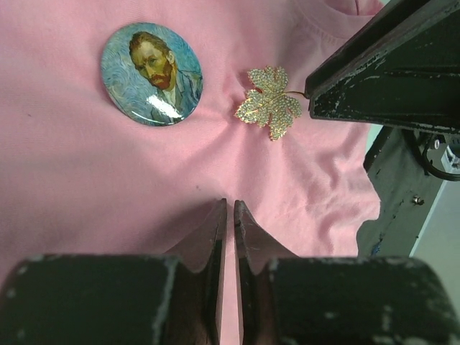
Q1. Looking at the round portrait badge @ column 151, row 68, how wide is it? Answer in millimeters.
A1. About 44 mm

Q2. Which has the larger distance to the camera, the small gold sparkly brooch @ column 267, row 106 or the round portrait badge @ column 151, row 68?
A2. The small gold sparkly brooch

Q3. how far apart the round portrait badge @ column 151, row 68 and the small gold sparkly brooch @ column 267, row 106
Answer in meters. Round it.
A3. About 0.07 m

